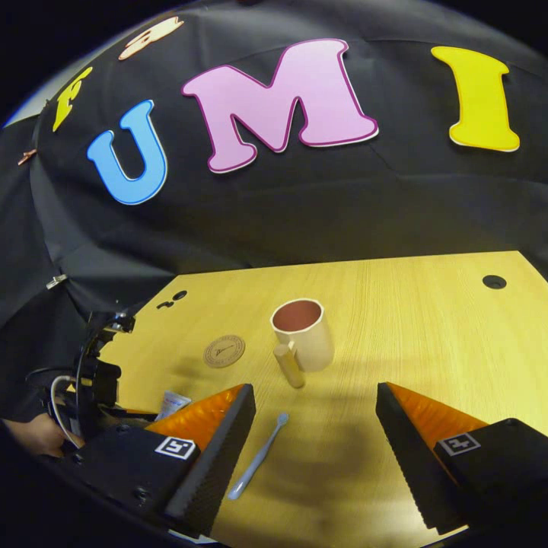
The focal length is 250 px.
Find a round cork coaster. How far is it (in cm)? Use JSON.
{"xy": [224, 351], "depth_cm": 43.9}
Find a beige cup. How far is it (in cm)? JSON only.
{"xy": [298, 322], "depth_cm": 37.9}
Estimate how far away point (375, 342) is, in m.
0.374
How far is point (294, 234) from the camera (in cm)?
58.3
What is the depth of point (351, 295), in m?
0.504
